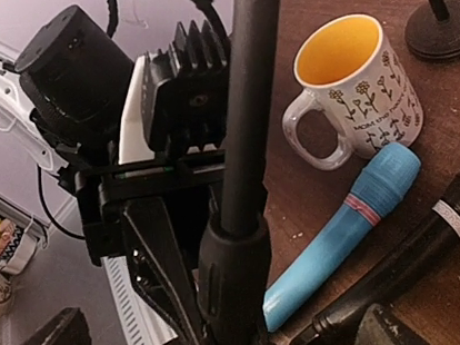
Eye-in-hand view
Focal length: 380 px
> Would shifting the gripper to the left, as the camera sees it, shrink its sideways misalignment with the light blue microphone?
no
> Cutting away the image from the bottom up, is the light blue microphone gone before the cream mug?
yes
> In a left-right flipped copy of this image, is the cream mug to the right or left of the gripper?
left
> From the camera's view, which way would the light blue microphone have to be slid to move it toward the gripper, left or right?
left
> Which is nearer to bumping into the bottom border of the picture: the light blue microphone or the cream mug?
the light blue microphone
